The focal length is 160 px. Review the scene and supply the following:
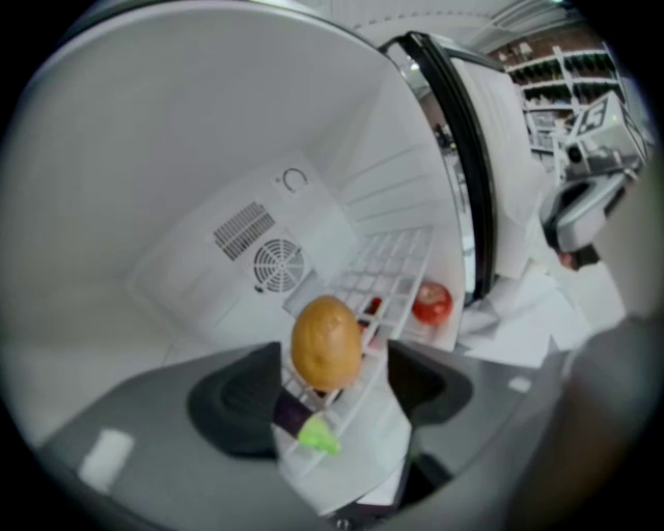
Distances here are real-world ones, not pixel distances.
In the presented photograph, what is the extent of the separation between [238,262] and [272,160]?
167mm

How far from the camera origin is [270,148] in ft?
0.566

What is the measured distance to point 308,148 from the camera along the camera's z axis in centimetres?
24.1

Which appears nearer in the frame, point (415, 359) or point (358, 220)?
point (415, 359)

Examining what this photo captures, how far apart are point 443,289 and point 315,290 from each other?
0.232 m

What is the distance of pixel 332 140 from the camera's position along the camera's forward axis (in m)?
0.211

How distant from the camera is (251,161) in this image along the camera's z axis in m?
0.168

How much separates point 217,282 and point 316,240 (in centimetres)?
17.2

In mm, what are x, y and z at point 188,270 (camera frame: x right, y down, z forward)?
(-181, 6, 154)

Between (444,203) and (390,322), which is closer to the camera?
(390,322)

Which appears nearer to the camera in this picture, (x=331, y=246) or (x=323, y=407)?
(x=323, y=407)

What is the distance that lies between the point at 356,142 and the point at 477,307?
1.346 ft

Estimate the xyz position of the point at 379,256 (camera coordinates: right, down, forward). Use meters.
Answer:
(0.075, -0.014, 0.253)

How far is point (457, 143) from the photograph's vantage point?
0.133m

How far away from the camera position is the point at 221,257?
0.596ft

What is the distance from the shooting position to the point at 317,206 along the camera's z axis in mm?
277

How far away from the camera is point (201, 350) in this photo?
0.513 feet

